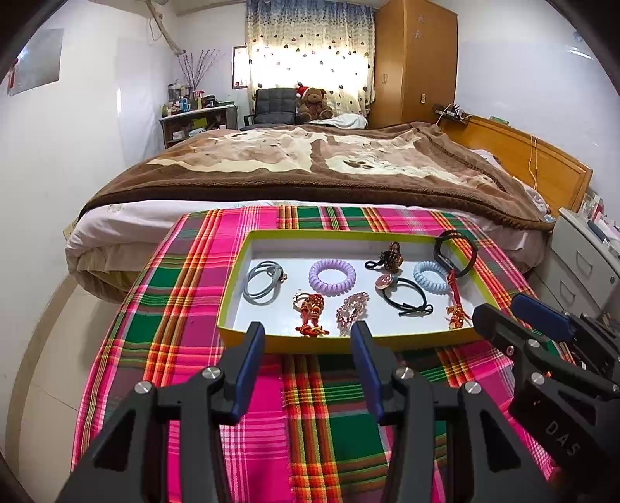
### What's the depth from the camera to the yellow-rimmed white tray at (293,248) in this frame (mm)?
297 mm

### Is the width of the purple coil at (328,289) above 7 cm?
no

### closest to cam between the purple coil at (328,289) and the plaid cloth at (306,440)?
the plaid cloth

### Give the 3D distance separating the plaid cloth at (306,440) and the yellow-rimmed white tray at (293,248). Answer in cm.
21.7 cm

